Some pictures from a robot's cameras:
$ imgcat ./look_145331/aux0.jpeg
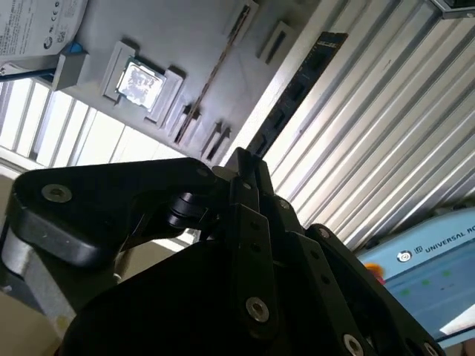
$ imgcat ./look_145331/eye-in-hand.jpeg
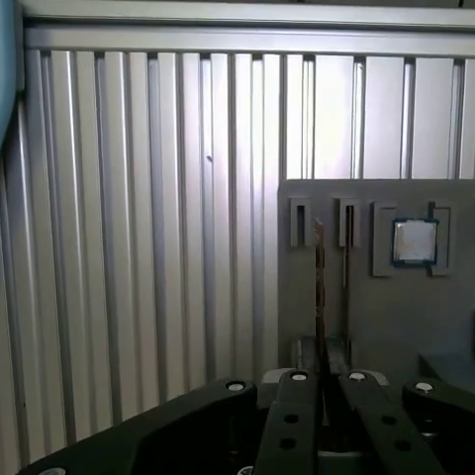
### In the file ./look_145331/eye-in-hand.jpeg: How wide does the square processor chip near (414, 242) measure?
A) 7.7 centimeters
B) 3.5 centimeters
B

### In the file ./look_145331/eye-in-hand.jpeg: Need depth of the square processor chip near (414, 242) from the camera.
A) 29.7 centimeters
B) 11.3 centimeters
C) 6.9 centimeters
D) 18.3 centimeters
A

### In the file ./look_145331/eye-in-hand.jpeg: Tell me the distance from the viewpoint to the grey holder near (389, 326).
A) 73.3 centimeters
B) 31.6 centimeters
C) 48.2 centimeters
B

